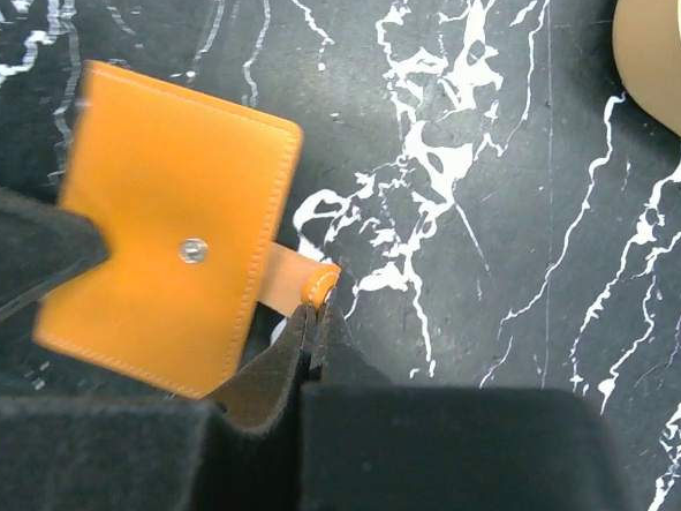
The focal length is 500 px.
Q: I want to know how far the point at <348, 243> is from the camera.
A: 19.9 centimetres
Q: Depth ordering question: the point at <540, 94> in front of the point at <154, 142> relative to the camera?
A: nope
Q: What is the Euclidean distance between the point at <678, 49> and the point at <540, 94>?
A: 4.9 centimetres
Q: How far do you reckon the point at <154, 142> is from the point at <308, 205>?
A: 6.0 centimetres
Q: what depth is the point at <678, 49> at
A: 15.0 centimetres
Q: please estimate depth for the point at <186, 273>
A: 17.2 centimetres
Q: What depth would a depth sensor at the camera report for the point at <308, 205>?
A: 19.5 centimetres
Q: Tell me the distance from the viewpoint to the point at <608, 35>.
A: 18.9 centimetres
